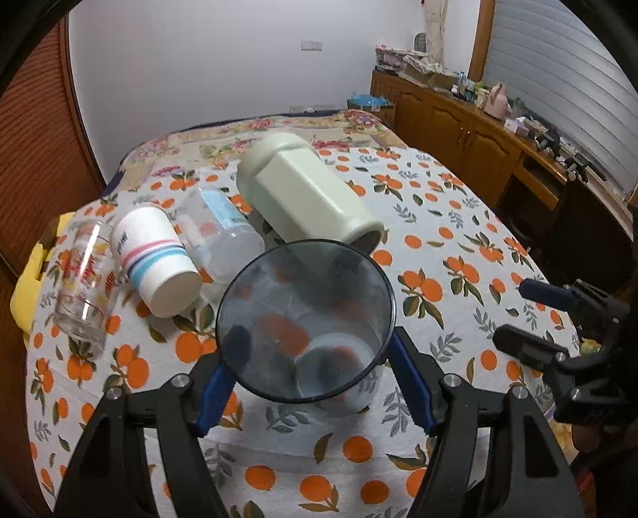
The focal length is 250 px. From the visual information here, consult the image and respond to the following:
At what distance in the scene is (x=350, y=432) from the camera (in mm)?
142

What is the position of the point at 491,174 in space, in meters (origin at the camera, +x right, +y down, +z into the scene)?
(0.977, -0.486, 1.107)

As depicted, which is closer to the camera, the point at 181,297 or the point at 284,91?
the point at 181,297

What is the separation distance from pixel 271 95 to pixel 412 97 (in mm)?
1138

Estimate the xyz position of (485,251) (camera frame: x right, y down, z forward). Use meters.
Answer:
(0.215, -0.011, 0.272)

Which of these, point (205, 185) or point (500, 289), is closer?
point (500, 289)

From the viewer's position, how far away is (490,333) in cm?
19.8

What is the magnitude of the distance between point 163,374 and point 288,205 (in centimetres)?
17.1

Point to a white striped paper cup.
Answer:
(155, 256)

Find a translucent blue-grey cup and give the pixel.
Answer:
(305,325)

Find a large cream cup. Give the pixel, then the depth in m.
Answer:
(305, 195), 0.190 m

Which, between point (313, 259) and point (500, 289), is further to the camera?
point (500, 289)

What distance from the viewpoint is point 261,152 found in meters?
0.210

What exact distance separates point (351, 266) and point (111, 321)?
0.752 feet

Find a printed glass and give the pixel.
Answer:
(83,280)

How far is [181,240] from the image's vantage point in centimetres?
20.1

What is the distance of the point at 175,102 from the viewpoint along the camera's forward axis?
146.5 cm

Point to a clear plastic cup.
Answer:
(220, 231)

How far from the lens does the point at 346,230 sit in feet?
0.573

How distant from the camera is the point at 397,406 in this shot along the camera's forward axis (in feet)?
0.511

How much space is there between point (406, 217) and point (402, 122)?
1.812m

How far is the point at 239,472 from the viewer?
4.54 inches

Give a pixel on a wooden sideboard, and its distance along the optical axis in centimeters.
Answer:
(484, 130), 104.9 centimeters
